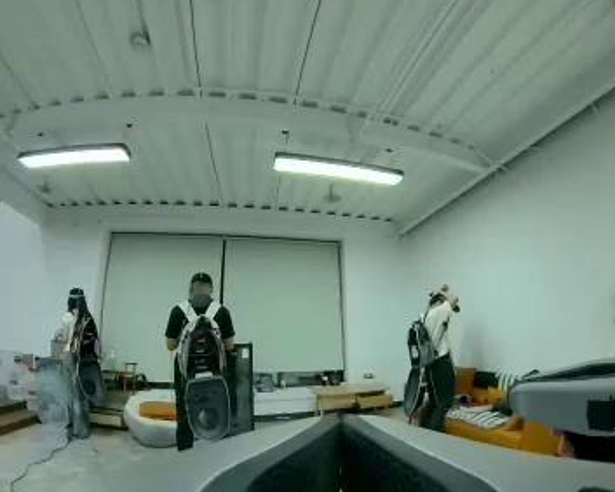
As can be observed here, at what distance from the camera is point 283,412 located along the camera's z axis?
311.4cm

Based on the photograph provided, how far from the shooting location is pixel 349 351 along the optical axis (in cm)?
360.9

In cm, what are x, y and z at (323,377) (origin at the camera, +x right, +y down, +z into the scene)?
(21.1, 195.6, 356.9)

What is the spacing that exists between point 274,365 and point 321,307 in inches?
44.65

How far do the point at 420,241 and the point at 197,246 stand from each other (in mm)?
3479

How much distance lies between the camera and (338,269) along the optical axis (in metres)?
4.242

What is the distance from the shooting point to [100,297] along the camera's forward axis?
341.6cm

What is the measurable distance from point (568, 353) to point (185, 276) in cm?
469.4

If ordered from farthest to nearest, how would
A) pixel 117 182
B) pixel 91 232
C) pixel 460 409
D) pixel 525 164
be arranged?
pixel 91 232 > pixel 117 182 > pixel 525 164 > pixel 460 409

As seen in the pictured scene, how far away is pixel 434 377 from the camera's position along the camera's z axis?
79.90 inches

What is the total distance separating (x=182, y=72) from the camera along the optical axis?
1797 millimetres

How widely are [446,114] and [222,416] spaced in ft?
10.424

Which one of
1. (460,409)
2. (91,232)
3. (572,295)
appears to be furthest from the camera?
(91,232)

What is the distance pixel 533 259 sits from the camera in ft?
6.424

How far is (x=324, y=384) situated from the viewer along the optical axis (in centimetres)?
352.9

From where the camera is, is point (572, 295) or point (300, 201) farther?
point (300, 201)

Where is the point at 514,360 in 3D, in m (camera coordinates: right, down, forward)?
(2.035, 1.064, 1.943)

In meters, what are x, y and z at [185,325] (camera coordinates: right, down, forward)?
(-0.939, 0.578, 1.854)

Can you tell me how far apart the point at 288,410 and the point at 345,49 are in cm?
395.4

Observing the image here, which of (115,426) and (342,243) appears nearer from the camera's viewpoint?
(115,426)

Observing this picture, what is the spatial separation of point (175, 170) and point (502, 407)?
426.7 cm

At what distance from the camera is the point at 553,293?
170.7 centimetres

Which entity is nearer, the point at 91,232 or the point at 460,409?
the point at 460,409
